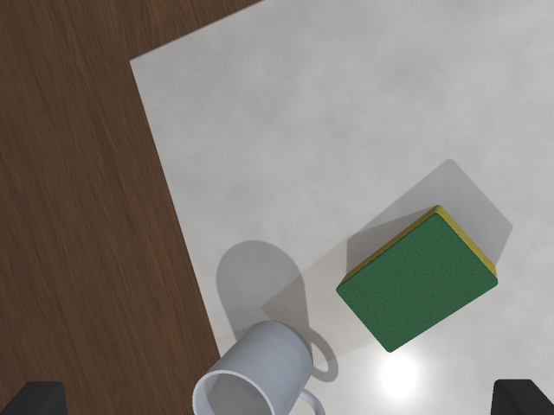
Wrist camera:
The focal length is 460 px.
Prompt: How far off is point (177, 378) from whoever took this picture?
[A] 67.0 centimetres
[B] 103.9 centimetres
[C] 161.1 centimetres
Response: C

Prompt: Is it the case that the mug at (265, 367) lies farther from the camera than point (12, 171)?
[A] Yes
[B] No
Response: B

Prompt: Check the photo: how much farther is point (228, 239) than the sponge at (417, 279)?
[A] 10.9 centimetres
[B] 18.0 centimetres
[C] 29.7 centimetres
Response: A

Prompt: checking depth order, point (14, 175) or point (458, 207) nearer the camera?
[A] point (14, 175)
[B] point (458, 207)
Response: B

Prompt: Checking: how far is point (444, 188) from my camera right now?
[A] 23.3 centimetres
[B] 40.0 centimetres
Response: B

